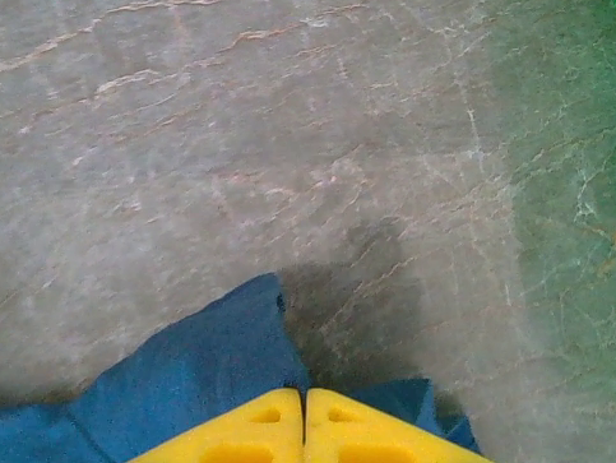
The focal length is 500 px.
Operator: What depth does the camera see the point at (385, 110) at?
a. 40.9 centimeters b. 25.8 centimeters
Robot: b
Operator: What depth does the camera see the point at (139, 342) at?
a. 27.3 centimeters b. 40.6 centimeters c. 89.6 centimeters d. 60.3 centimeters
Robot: a
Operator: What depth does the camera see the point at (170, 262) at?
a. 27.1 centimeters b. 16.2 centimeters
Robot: a
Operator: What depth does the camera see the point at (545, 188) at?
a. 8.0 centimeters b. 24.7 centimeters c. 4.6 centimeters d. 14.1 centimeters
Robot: b
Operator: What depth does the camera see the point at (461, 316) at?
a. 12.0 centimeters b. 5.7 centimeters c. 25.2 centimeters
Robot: c
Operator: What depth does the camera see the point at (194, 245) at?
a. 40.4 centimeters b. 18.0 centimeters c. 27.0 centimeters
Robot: c
